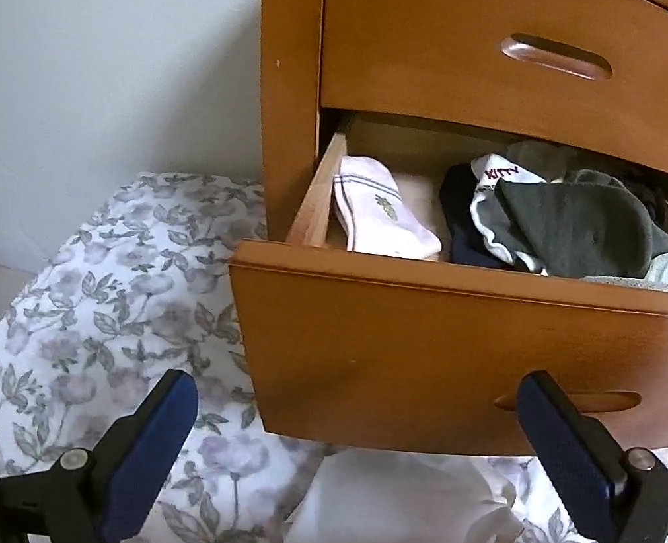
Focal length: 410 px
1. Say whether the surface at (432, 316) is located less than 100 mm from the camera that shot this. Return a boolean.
false
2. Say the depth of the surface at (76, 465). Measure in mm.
Maybe 65 mm.
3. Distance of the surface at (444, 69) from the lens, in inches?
It's 10.8 in away.
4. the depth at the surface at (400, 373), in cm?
That's 19.3 cm.
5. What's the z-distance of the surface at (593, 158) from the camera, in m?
0.358 m from the camera.
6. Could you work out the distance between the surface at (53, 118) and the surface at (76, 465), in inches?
Around 41.6 in, point to point.
